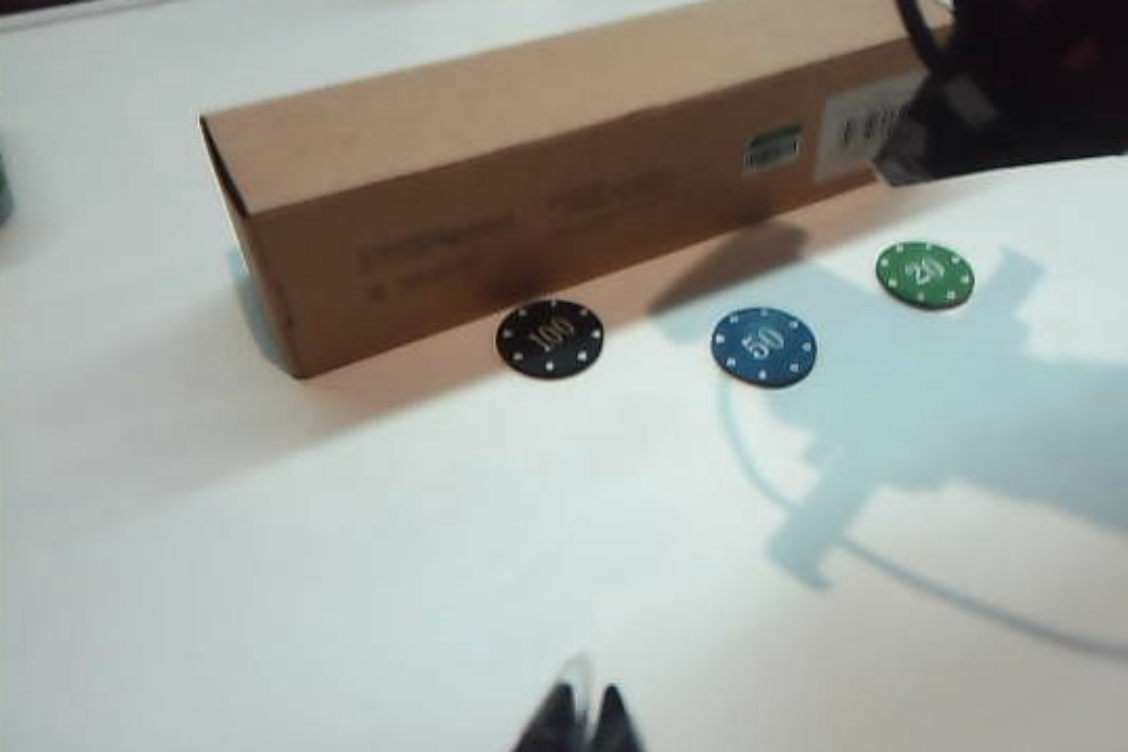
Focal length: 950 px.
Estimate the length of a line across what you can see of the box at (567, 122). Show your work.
Physical span ≈ 9.0 cm
Opposite edges: (540, 39), (616, 267)
Apparent span = sqrt((616 - 540)^2 + (267 - 39)^2) = 240 px
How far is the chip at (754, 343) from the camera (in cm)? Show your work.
Physical span ≈ 3.7 cm
Opposite edges: (715, 334), (813, 358)
Apparent span = sqrt((813 - 715)^2 + (358 - 334)^2) = 101 px
Depth = focal length * physical span / apparent span = 950 * 3.7 / 101 = 34.8 cm
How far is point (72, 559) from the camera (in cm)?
27.4
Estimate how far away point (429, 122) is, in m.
0.32
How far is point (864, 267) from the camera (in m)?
0.38
